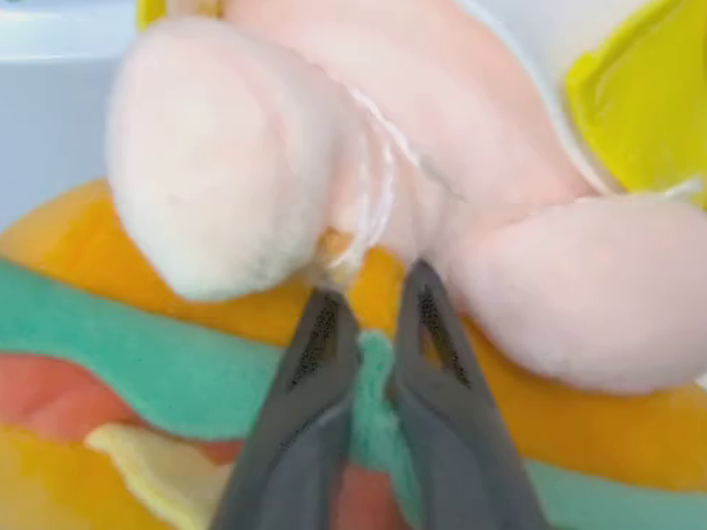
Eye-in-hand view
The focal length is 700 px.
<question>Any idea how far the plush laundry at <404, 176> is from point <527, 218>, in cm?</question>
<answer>It comes to 1.9 centimeters.</answer>
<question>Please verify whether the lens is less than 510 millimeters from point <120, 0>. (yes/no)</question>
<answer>yes</answer>
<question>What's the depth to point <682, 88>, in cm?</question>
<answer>It's roughly 11.0 centimeters from the lens.</answer>
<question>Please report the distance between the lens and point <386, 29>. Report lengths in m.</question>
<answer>Depth: 0.096 meters.</answer>
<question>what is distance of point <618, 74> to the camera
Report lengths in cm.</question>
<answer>It's about 9.8 centimeters away.</answer>
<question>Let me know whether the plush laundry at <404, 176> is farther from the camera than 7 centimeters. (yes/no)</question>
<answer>yes</answer>
